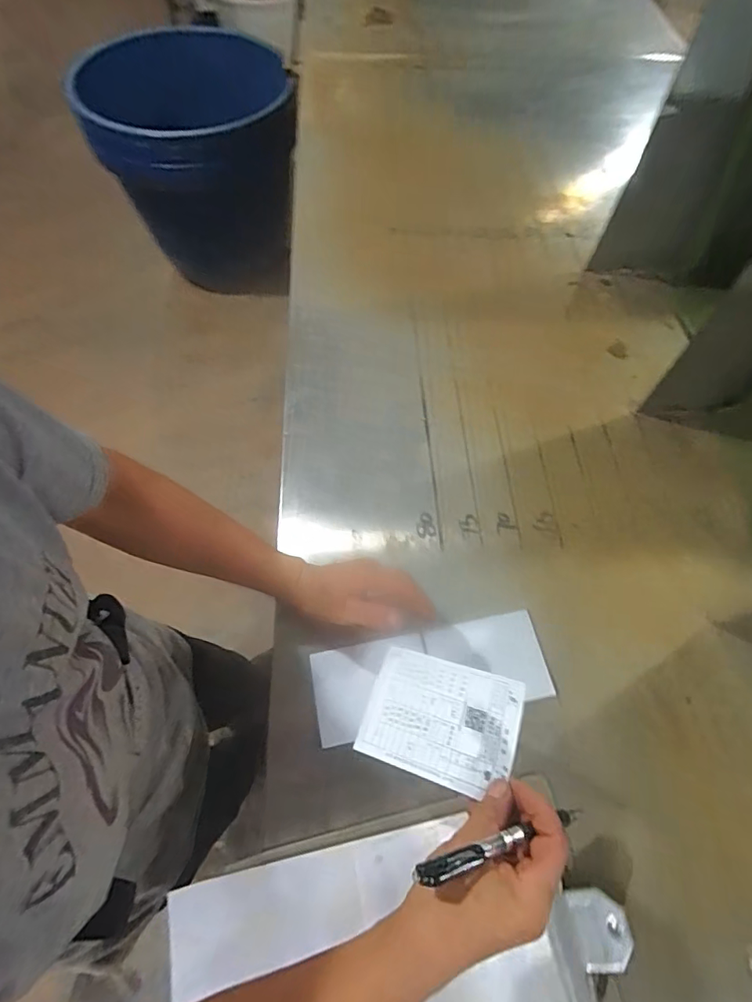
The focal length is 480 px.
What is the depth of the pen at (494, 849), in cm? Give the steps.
Edge pixels: (413, 881), (577, 812)
Actual span across the view ≈ 11.7 cm
Apparent span = √((577 − 413)² + (881 − 812)²) = 178 px
Depth = focal length × actual span ÷ apparent span = 480 × 11.7 ÷ 178 = 31.6 cm
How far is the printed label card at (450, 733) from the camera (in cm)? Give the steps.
Edge pixels: (368, 697), (517, 747)
Actual span across the view ≈ 13.0 cm
Apparent span = √((517 − 368)² + (747 − 697)²) = 157 px
Depth = focal length × actual span ÷ apparent span = 480 × 13.0 ÷ 157 = 39.7 cm
